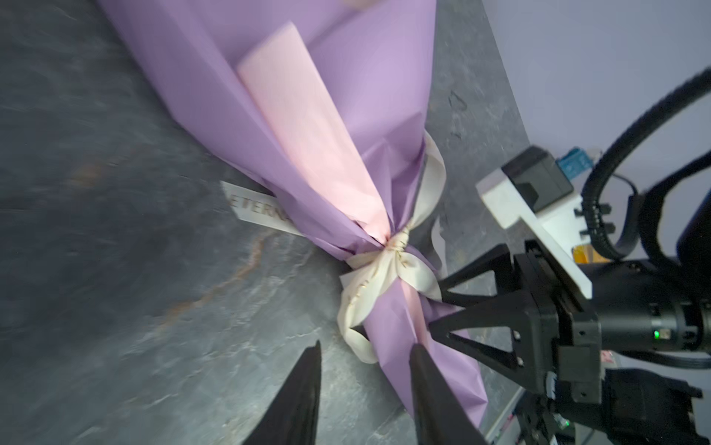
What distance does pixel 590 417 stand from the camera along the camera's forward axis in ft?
1.095

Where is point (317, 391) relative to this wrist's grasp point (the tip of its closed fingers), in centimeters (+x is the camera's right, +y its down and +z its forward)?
(-1.4, 0.6, -0.6)

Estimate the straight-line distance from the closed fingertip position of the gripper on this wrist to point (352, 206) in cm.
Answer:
10.7

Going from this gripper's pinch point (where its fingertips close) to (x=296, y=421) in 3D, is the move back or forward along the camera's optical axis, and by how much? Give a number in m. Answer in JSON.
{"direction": "back", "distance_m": 0.029}

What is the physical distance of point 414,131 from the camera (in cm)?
20.7

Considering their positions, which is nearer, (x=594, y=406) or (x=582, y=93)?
(x=594, y=406)

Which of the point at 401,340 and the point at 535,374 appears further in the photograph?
the point at 401,340

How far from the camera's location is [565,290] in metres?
0.166

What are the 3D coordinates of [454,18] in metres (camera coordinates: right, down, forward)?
(0.181, -0.359, 0.480)

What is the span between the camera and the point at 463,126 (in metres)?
0.417

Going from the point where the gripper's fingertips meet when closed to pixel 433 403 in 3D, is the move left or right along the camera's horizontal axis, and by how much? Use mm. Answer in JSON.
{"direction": "right", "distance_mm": 20}

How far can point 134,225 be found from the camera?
0.553 ft

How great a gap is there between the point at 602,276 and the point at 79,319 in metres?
0.333

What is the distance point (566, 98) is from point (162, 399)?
74.9 centimetres

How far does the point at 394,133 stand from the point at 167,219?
0.181 m

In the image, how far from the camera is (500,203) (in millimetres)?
165

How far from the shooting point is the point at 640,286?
0.159 m

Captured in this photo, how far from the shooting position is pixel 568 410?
353 millimetres

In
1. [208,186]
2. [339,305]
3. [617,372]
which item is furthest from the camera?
[617,372]

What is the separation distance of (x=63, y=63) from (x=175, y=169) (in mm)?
88

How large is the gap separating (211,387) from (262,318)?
50mm

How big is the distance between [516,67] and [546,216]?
57.5 cm

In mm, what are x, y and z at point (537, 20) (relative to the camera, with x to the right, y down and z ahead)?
(383, -401, 540)

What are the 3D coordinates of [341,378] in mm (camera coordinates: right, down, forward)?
(-16, 132, 222)

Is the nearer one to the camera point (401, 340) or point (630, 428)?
point (401, 340)

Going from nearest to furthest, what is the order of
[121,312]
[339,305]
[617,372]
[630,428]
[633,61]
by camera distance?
[121,312], [339,305], [630,428], [617,372], [633,61]

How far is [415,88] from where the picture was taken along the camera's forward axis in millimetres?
179
